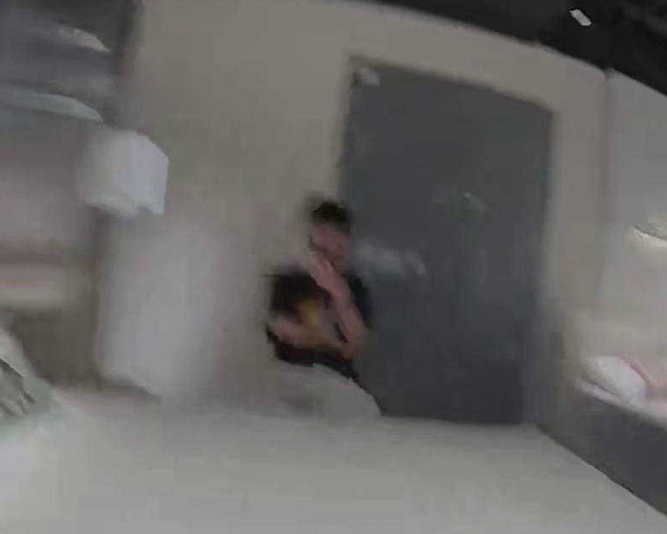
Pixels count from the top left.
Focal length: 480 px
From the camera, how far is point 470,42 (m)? About 3.040 m.
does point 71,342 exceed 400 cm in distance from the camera Nope.
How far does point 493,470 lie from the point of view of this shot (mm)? I'd say 994 mm.
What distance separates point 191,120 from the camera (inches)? It's about 112.7 in away.
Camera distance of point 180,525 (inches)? The depth is 24.2 in.
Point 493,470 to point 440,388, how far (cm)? About 202.1 cm apart.
